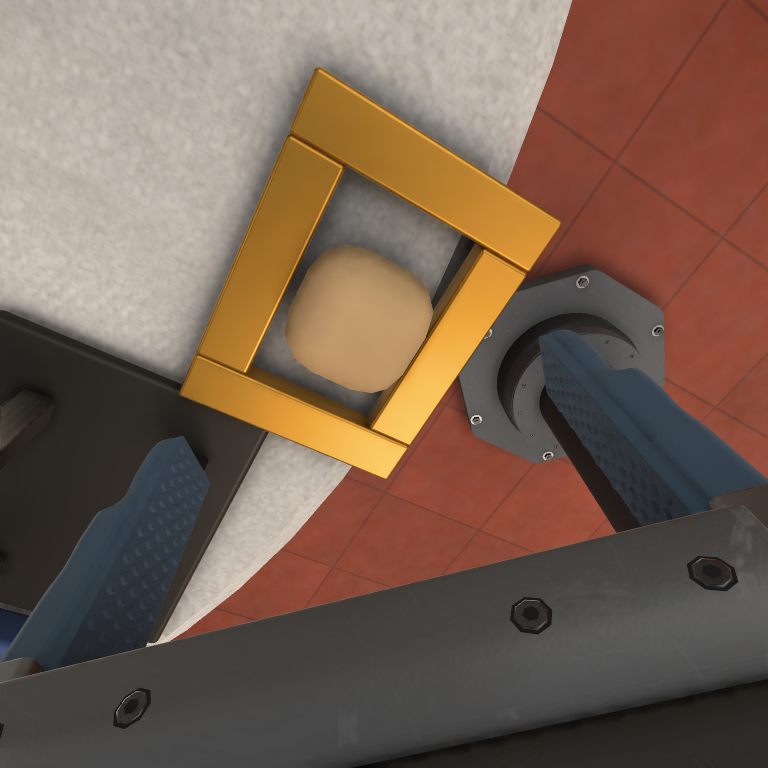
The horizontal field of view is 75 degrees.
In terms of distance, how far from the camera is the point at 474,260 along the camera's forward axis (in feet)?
0.738

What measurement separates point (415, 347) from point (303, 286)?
0.055 meters

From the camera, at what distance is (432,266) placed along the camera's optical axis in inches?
9.43

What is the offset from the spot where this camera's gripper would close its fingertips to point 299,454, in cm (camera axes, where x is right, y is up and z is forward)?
(-4.3, -3.1, 13.2)

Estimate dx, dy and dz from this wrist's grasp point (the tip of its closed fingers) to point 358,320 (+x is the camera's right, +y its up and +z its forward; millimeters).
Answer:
(-4, 35, 48)

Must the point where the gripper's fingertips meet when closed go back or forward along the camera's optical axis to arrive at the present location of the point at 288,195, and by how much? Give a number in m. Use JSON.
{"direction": "forward", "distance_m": 0.053}

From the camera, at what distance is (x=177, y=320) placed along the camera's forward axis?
245 mm

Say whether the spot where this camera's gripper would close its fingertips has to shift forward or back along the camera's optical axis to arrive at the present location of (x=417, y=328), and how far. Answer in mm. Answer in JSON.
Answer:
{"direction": "forward", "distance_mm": 56}

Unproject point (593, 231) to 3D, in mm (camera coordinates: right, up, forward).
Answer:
(424, 308, 1008)

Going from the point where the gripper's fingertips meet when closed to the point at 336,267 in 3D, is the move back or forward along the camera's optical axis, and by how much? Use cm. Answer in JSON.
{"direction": "forward", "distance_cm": 4.6}

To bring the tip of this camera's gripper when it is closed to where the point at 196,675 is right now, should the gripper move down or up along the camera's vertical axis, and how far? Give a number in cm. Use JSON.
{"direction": "down", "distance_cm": 2.8}

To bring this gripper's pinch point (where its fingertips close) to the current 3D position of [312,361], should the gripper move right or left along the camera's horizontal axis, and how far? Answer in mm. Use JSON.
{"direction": "left", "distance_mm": 25}

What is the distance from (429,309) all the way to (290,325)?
0.197 ft

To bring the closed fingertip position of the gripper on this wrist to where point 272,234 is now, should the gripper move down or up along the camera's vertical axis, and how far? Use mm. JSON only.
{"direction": "up", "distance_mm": 73}

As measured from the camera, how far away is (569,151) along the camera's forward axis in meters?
0.936

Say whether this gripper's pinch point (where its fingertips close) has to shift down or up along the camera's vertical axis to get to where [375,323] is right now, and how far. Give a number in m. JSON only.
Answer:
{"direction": "up", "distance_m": 0.034}

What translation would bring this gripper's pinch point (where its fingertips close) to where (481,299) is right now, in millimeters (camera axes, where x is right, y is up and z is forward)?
(51, 49, 79)

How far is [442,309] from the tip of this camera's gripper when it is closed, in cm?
9.9

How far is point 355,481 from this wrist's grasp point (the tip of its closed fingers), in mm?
1146

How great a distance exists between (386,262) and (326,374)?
0.055 meters
